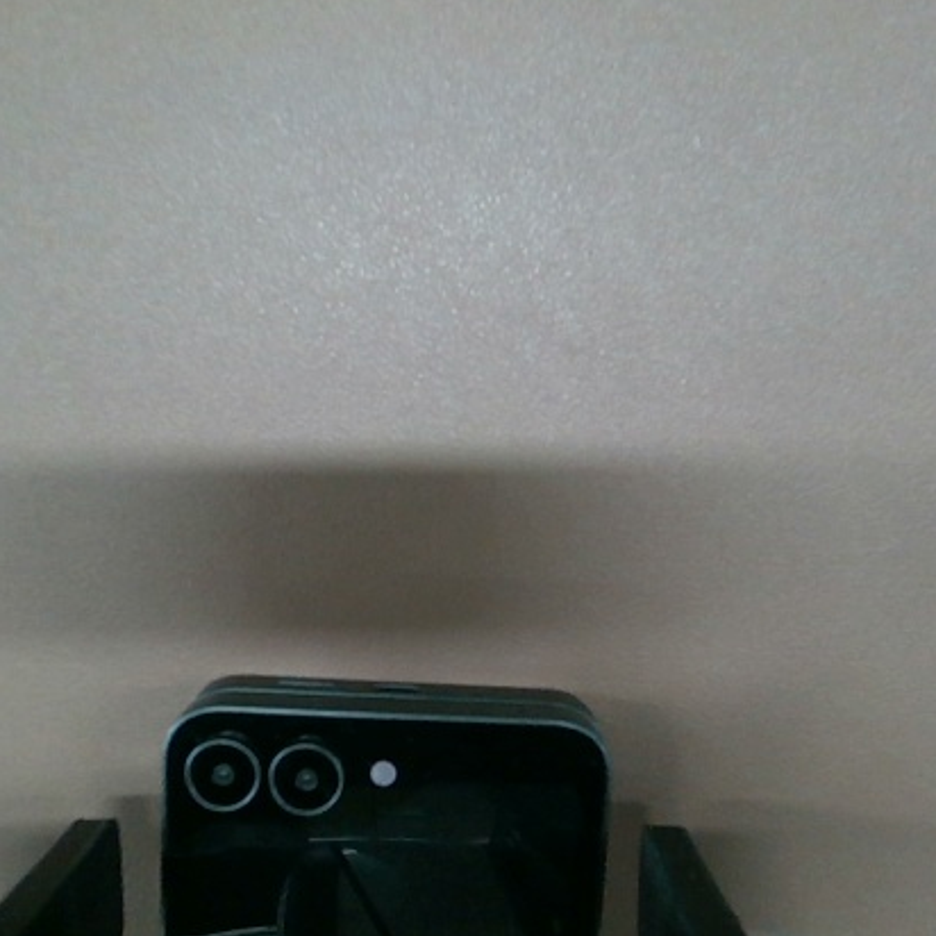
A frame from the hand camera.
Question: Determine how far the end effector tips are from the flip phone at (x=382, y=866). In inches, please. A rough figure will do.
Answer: 1 inch

